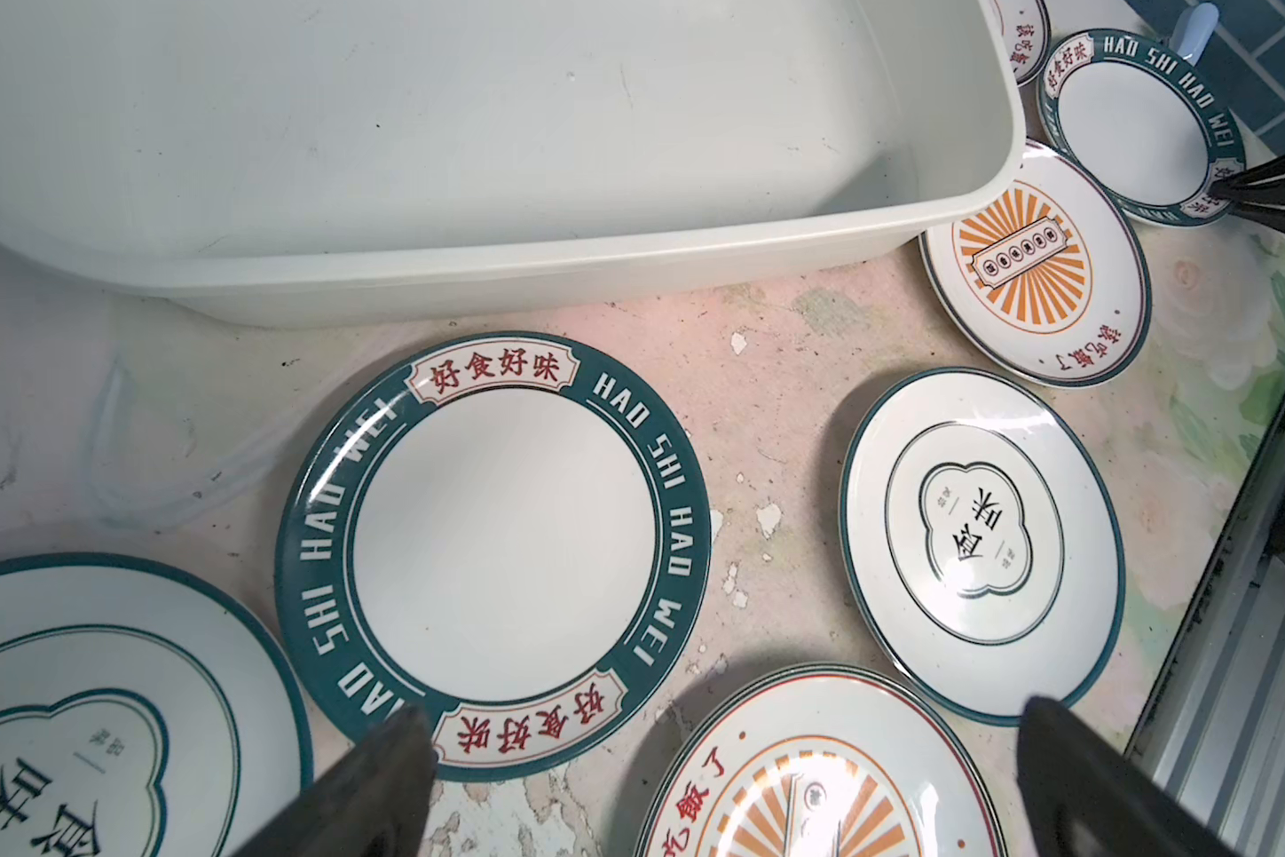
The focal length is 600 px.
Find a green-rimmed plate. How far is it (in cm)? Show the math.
Position in the image: (492, 542)
Edge pixels: (302, 471), (689, 634)
Size in the image = sqrt((689 - 302)**2 + (634 - 471)**2) = 420 px
Actual size ~ 18.0 cm
Depth = focal length * actual size / size in the image = 600 * 18.0 / 420 = 25.7 cm
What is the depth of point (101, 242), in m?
0.247
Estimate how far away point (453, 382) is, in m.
0.285
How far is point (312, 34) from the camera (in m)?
0.316
